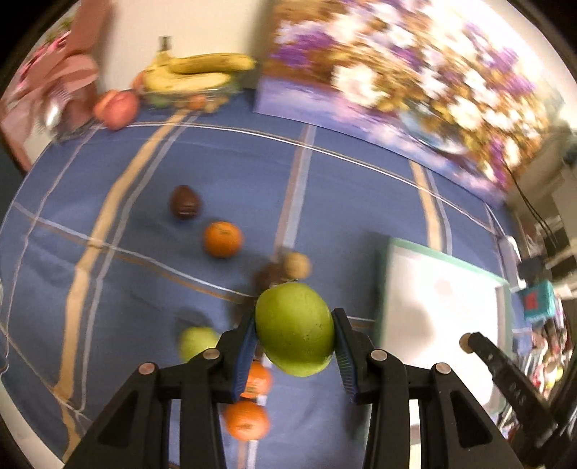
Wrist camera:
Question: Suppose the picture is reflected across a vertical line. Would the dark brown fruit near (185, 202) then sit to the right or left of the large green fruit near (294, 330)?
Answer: right

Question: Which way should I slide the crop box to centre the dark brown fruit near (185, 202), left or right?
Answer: left

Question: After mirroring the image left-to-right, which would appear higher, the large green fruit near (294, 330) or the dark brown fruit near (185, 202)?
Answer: the dark brown fruit

